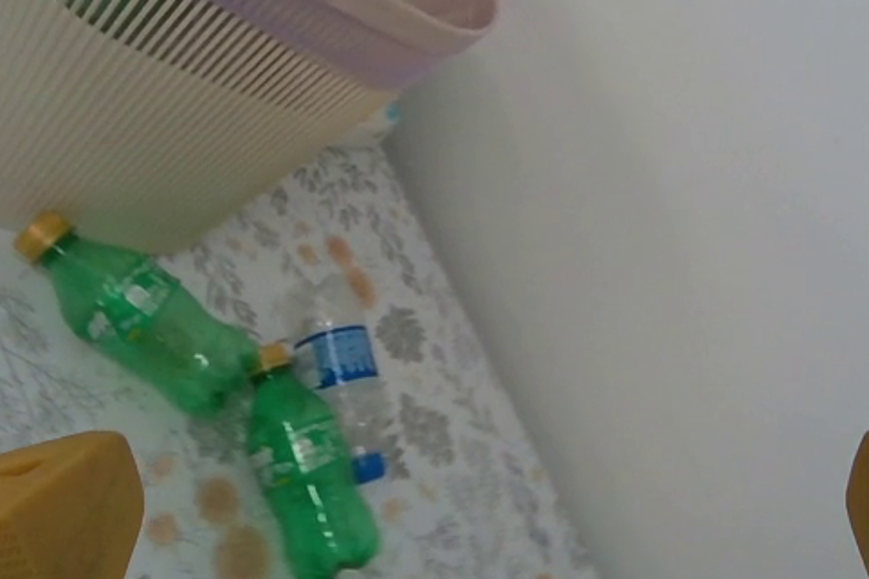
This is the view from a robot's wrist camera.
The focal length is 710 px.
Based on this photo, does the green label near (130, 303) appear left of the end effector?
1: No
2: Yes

2: Yes

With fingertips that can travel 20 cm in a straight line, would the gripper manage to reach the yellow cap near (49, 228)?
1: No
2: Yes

1: No

